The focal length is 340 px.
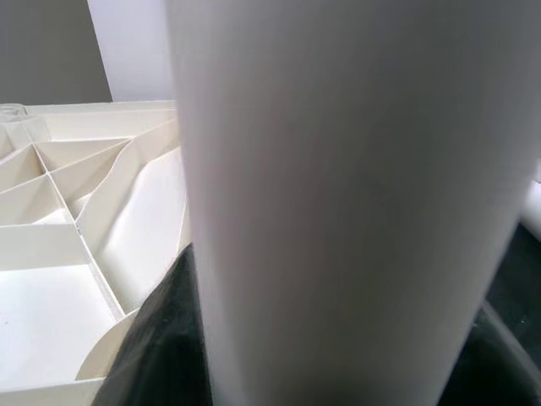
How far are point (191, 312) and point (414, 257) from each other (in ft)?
0.13

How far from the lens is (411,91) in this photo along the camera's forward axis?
0.136ft

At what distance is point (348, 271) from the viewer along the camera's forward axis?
5.1 cm

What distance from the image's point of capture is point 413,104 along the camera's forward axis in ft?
0.14

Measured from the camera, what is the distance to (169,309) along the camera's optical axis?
6.3 cm

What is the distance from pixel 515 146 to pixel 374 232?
0.03 m

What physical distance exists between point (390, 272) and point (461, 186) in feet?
0.05

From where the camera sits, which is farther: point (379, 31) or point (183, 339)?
point (183, 339)

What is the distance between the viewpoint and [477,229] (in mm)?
60

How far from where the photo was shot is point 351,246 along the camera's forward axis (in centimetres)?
4.9

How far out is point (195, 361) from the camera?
0.198 feet

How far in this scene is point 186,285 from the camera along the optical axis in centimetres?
6.7

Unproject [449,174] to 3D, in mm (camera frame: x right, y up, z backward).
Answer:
(24, 3, -46)

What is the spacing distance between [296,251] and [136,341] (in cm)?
3.4

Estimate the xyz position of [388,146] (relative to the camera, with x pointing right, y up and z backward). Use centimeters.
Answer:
(1.5, 0.7, -4.4)

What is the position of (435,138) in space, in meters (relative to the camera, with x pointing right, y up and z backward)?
(0.021, 0.008, -0.044)

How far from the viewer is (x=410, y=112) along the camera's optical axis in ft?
0.14
